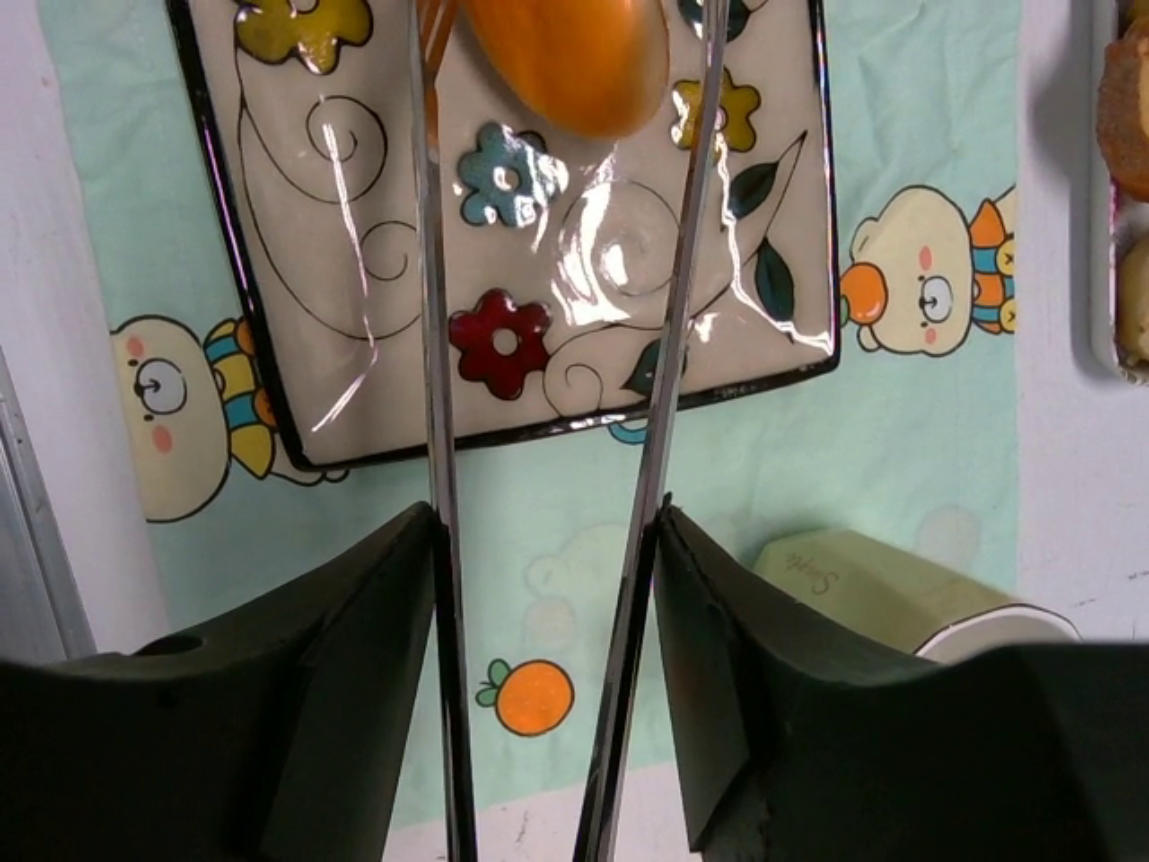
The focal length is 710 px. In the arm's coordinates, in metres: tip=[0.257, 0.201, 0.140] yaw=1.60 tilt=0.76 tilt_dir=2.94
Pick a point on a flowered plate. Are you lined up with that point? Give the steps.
Flowered plate: at (561, 228)
Going straight down, the gripper lands at: (492, 442)
Gap right in the picture ≈ 0.025 m
Gap up in the picture ≈ 0.076 m
Picture right, in the arm's axes = (cos(yaw), sin(yaw)) = (cos(1.60), sin(1.60)) = (-0.029, 1.000)
Picture up, in the arm's axes = (-sin(yaw), cos(yaw)) = (-1.000, -0.029)
Move = gap right × picture right + gap up × picture up = 0.025 × (-0.029, 1.000) + 0.076 × (-1.000, -0.029) = (-0.077, 0.023) m
New position = tip + move = (0.257, 0.201) + (-0.077, 0.023) = (0.180, 0.224) m
Distance to move = √((-0.077)² + 0.023²) = 0.080 m
Lined up (within 0.02 m)? 0.080 ≥ 0.02, so no
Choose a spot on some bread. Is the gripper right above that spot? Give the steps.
Bread: at (1122, 115)
Going straight down, the gripper lands at: (492, 442)
Gap right in the picture ≈ 0.238 m
Gap up in the picture ≈ 0.123 m
Picture right, in the arm's axes = (cos(yaw), sin(yaw)) = (cos(1.60), sin(1.60)) = (-0.029, 1.000)
Picture up, in the arm's axes = (-sin(yaw), cos(yaw)) = (-1.000, -0.029)
Move = gap right × picture right + gap up × picture up = 0.238 × (-0.029, 1.000) + 0.123 × (-1.000, -0.029) = (-0.130, 0.234) m
New position = tip + move = (0.257, 0.201) + (-0.130, 0.234) = (0.127, 0.435) m
Distance to move = √((-0.130)² + 0.234²) = 0.268 m
Lined up (within 0.02 m)? 0.268 ≥ 0.02, so no
